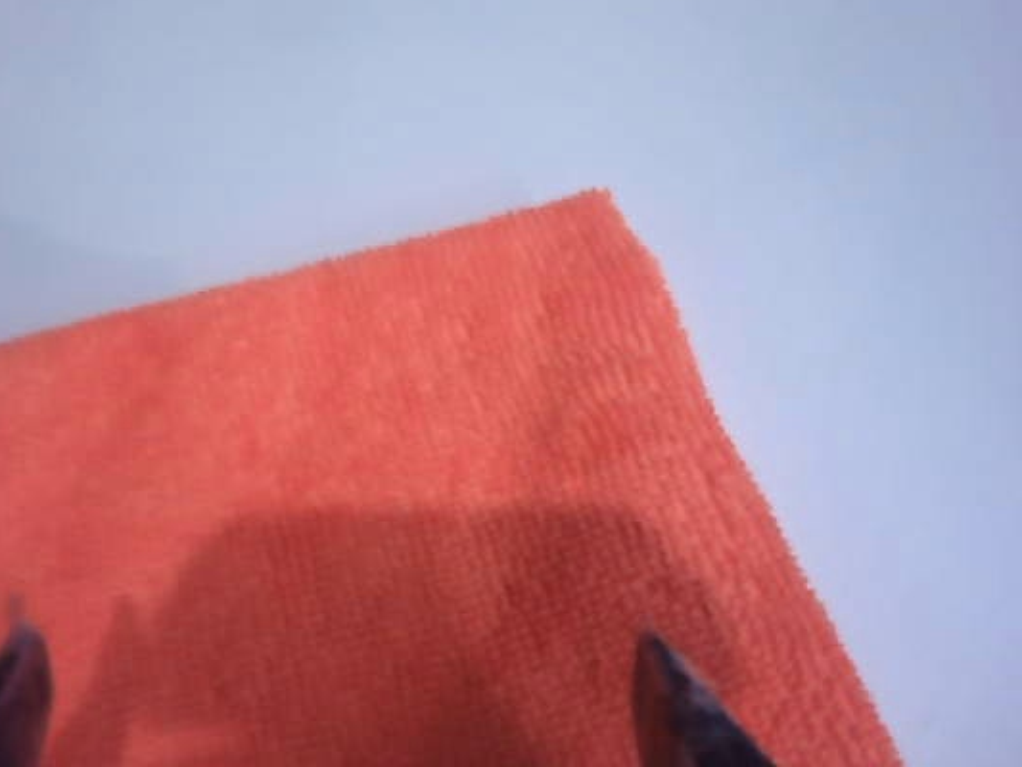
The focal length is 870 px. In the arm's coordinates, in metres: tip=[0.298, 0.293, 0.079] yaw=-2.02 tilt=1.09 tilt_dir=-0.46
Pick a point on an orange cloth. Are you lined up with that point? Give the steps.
Orange cloth: pixel (351, 520)
Spot straight below the gripper: (353, 687)
Error right in the picture ≈ -0.002 m
Error up in the picture ≈ 0.025 m
Picture right, in the arm's axes = (cos(yaw), sin(yaw)) = (cos(-2.02), sin(-2.02)) = (-0.434, -0.901)
Picture up, in the arm's axes = (-sin(yaw), cos(yaw)) = (0.901, -0.434)
Move = error right × picture right + error up × picture up = -0.002 × (-0.434, -0.901) + 0.025 × (0.901, -0.434) = (0.023, -0.009) m
Target = tip + move = (0.298, 0.293) + (0.023, -0.009) = (0.321, 0.284) m
Length of the move = √(0.023² + (-0.009)²) = 0.025 m
Lined up (within 0.02 m)? 0.025 ≥ 0.02, so no
